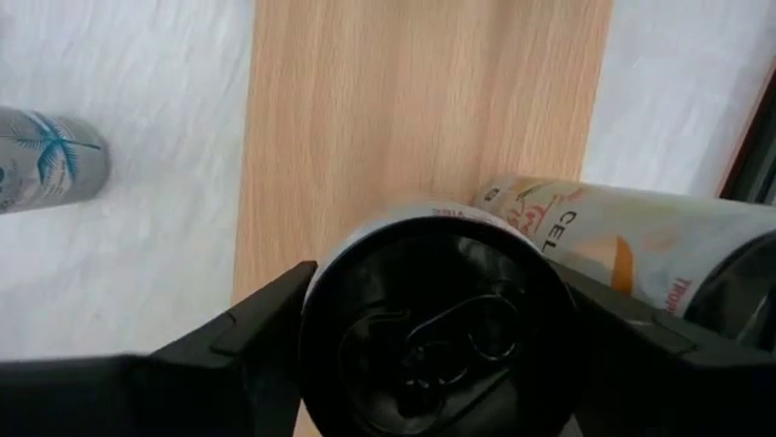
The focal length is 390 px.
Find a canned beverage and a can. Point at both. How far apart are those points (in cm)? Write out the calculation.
Canned beverage: at (52, 146), depth ~ 20.5 cm
Can: at (440, 345), depth ~ 7.8 cm
Gap in the image plane ~ 19.6 cm
Depth gap = 20.5 - 7.8 = 12.7 cm
Straight-line distance = sqrt(gap in the image plane**2 + depth gap**2) = sqrt(19.6**2 + 12.7**2) = 23.4 cm
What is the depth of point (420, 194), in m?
0.229
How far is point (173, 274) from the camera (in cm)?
26.9
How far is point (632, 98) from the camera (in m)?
0.275
